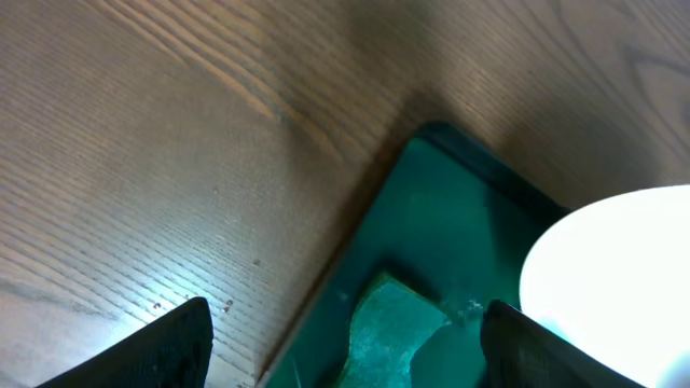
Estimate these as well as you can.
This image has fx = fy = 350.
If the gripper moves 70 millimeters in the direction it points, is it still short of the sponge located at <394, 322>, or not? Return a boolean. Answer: true
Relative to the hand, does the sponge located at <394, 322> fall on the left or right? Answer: right
